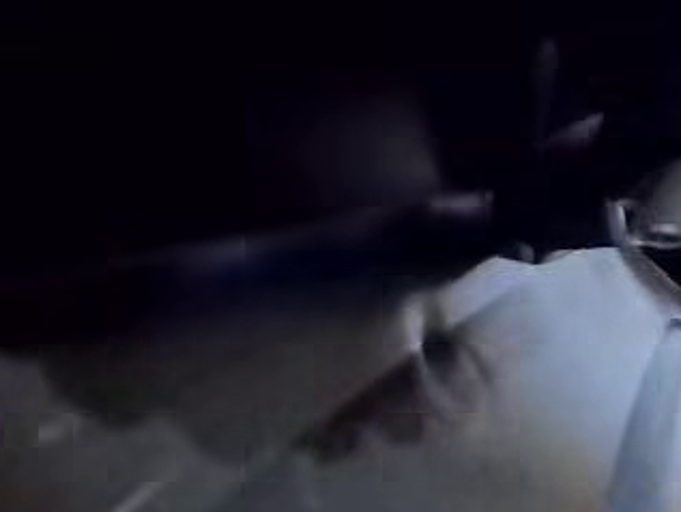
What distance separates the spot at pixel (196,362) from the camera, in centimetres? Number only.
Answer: 12.3
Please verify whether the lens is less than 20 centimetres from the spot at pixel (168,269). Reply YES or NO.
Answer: YES
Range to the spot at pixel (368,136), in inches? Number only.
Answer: 5.1
